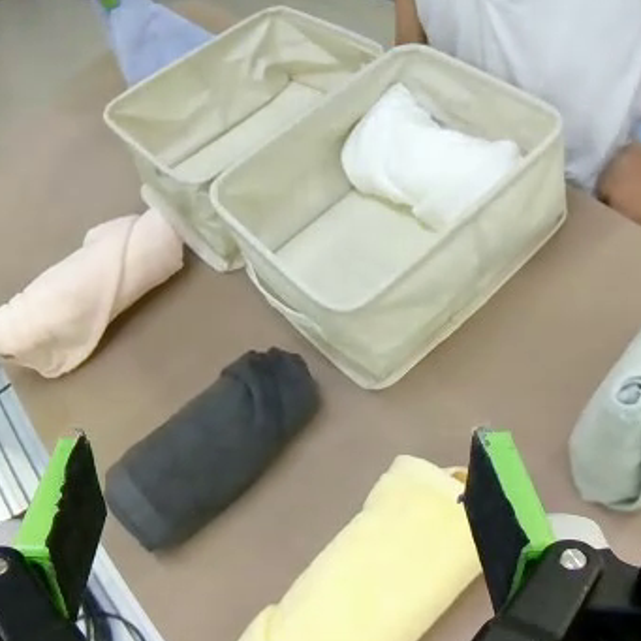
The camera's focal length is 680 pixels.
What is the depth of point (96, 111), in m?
1.03
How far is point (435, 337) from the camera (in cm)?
60.9
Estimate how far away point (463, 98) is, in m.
0.68
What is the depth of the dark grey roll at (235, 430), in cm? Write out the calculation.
Physical span ≈ 20.6 cm
Edges: (123, 523), (307, 371)
Apparent span = √((307 − 123)² + (523 − 371)²) = 239 px
Distance from the camera = focal length × physical span / apparent span = 680 × 20.6 / 239 = 58.6 cm
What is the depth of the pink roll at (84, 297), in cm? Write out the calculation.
Physical span ≈ 22.0 cm
Edges: (11, 360), (169, 226)
Apparent span = √((169 − 11)² + (360 − 226)²) = 207 px
Distance from the camera = focal length × physical span / apparent span = 680 × 22.0 / 207 = 72.3 cm
